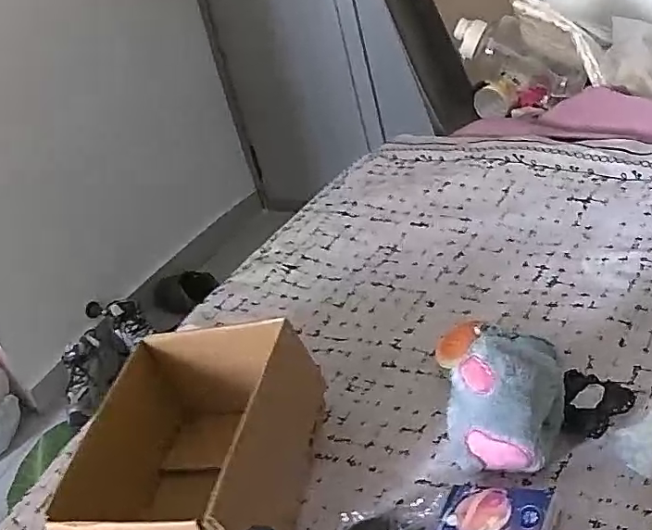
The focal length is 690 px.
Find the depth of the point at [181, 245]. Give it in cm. 195.0 cm
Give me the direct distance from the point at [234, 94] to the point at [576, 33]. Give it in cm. 122.4 cm
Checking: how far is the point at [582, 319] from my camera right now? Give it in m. 0.567 m
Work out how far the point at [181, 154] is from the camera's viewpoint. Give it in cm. 190.7 cm
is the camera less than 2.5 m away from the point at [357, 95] yes
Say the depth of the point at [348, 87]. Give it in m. 1.738 m
